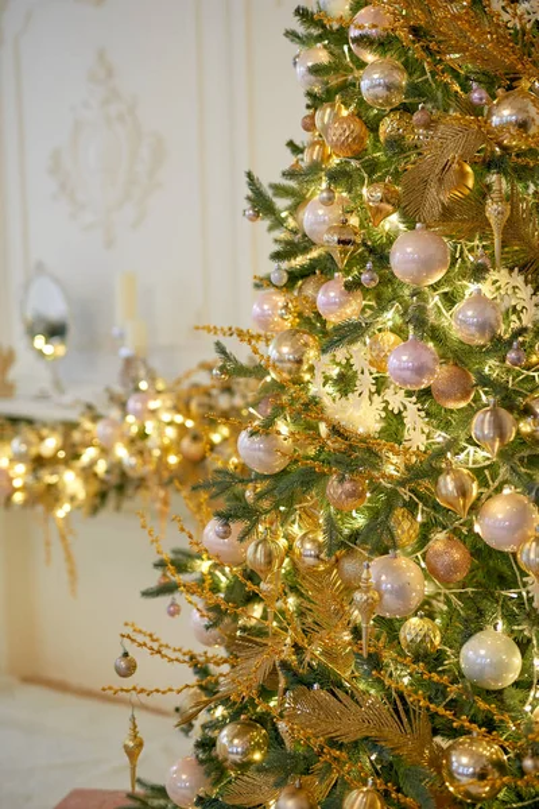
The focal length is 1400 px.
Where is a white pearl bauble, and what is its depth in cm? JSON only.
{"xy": [491, 660], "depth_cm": 224.2}
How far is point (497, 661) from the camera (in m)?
2.241
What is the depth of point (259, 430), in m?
2.477
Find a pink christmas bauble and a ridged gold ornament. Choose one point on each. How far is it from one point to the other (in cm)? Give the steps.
Pink christmas bauble: pixel (398, 585), depth ~ 230.2 cm
Ridged gold ornament: pixel (493, 428), depth ~ 219.2 cm
Difference in the image plane ~ 29.6 cm
Depth difference = 230.2 - 219.2 = 11.0 cm
Straight-line distance = sqrt(difference in the image plane**2 + depth difference**2) = sqrt(29.6**2 + 11.0**2) = 31.6 cm
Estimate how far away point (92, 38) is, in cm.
447.9
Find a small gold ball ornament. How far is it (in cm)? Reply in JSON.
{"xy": [473, 769], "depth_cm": 215.6}
